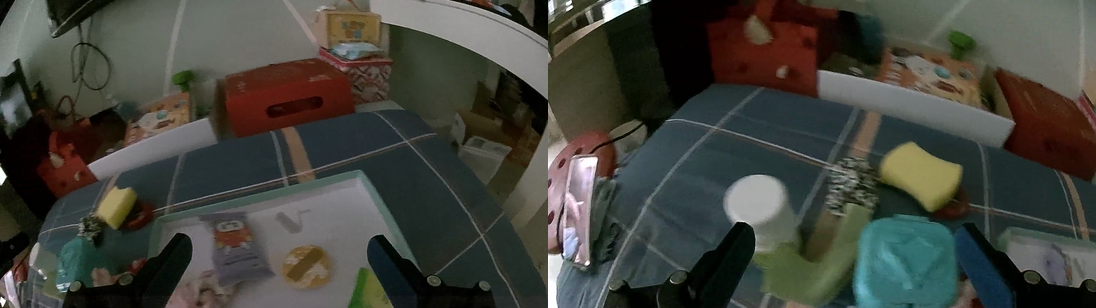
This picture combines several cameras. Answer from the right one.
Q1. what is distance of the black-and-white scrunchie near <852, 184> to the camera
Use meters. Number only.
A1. 0.288

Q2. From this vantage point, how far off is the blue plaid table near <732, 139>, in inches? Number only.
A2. 13.9

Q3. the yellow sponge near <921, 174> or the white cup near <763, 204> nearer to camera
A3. white cup

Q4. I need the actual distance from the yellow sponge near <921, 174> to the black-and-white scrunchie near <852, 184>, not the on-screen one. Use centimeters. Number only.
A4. 8.7

